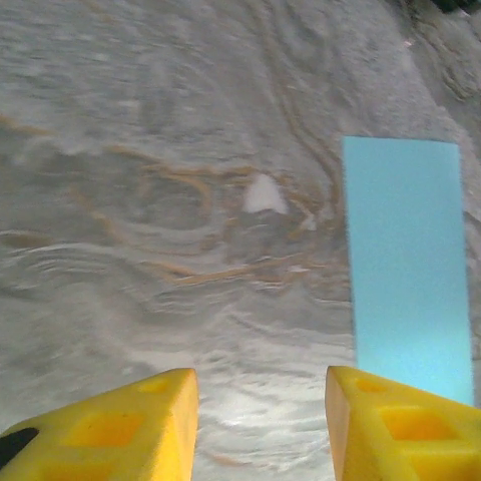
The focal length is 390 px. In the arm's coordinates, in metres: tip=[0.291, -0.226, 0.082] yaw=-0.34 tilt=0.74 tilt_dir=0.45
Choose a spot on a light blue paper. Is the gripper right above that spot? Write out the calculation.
Light blue paper: at (404, 195)
Where the gripper would land: (165, 341)
Gap right in the image ≈ 0.138 m
Gap up in the image ≈ 0.067 m
Image right, in the arm's axes = (cos(yaw), sin(yaw)) = (cos(-0.34), sin(-0.34)) = (0.943, -0.333)
Image up, in the arm's axes = (-sin(yaw), cos(yaw)) = (0.333, 0.943)
Move = gap right * image right + gap up * image up = 0.138 * (0.943, -0.333) + 0.067 * (0.333, 0.943) = (0.152, 0.017) m
New position = tip + move = (0.291, -0.226) + (0.152, 0.017) = (0.443, -0.209) m
Distance to move = sqrt(0.152^2 + 0.017^2) = 0.153 m
Lined up (within 0.02 m)? 0.153 >= 0.02, so no
